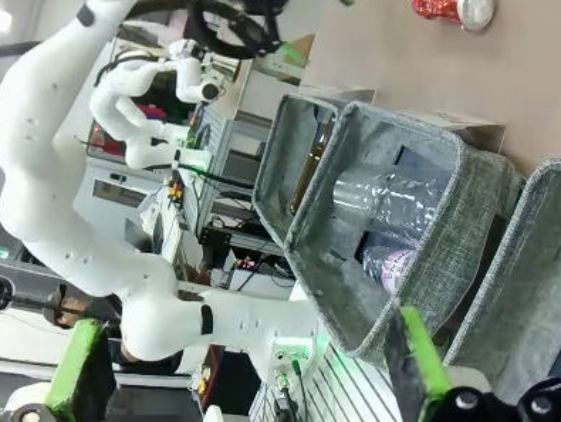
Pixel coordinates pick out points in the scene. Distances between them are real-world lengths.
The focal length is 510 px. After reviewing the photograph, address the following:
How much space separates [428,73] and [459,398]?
60.8 centimetres

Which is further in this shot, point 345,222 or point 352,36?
point 352,36

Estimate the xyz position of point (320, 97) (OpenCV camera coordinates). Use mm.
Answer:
(64, -177, 793)

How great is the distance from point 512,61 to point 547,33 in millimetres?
55

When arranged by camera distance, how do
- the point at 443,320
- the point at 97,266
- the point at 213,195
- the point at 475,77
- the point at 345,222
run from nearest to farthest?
the point at 443,320 → the point at 475,77 → the point at 345,222 → the point at 97,266 → the point at 213,195

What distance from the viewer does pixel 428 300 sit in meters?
0.424

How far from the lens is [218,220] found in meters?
2.561

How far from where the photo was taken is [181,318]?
0.980m

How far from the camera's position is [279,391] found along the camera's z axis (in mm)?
1033

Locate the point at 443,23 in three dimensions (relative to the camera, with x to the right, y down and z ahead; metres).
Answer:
(0.218, -0.241, 0.622)

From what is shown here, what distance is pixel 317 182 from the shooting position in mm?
681

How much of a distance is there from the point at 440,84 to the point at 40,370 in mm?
3577

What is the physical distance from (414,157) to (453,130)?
152mm

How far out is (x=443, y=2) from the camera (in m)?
0.560

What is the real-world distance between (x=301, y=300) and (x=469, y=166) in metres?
0.772

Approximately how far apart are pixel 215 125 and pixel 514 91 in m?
2.063

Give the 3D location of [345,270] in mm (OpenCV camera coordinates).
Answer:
(86, 78, 671)

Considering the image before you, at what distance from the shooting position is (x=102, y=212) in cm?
367.8

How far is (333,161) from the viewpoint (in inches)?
26.65

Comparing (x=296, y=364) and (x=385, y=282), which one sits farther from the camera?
(x=296, y=364)

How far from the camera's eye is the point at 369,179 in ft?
2.205

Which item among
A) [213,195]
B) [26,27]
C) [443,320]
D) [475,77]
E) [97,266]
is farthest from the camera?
[26,27]

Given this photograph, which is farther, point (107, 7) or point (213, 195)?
point (213, 195)
